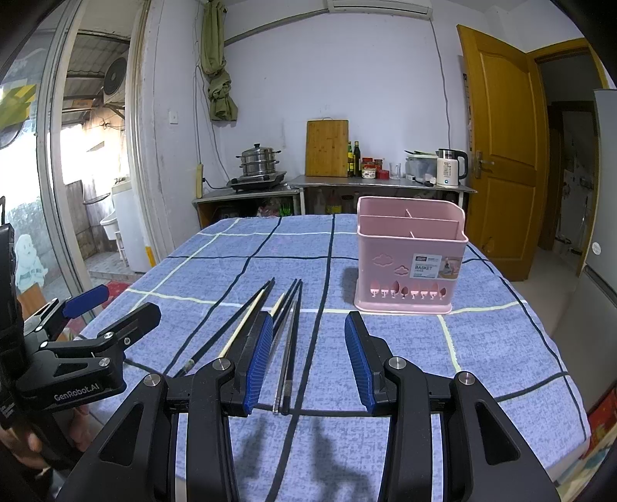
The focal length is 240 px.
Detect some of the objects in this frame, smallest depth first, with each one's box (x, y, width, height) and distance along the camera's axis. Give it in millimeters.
- chopstick: [280, 281, 22, 134], 218 mm
- chopstick: [174, 280, 97, 97], 242 mm
- pink plastic utensil holder: [354, 197, 115, 117], 269 mm
- chopstick: [218, 278, 57, 80], 344 mm
- white electric kettle: [436, 149, 33, 38], 1162 mm
- clear plastic container: [406, 154, 32, 29], 1395 mm
- small seasoning jar: [362, 163, 14, 16], 1551 mm
- wooden cutting board: [305, 119, 44, 58], 1586 mm

